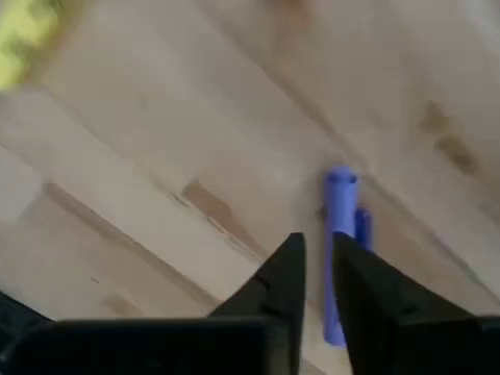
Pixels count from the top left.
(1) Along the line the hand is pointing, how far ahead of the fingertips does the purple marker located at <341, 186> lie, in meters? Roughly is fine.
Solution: About 0.07 meters
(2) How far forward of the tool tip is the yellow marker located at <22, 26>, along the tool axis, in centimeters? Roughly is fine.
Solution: About 6 centimeters
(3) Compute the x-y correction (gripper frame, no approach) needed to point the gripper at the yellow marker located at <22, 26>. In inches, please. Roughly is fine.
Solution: Left 5 inches, up 3 inches
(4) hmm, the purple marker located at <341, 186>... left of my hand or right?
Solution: Right
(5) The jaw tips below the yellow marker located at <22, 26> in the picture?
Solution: Yes
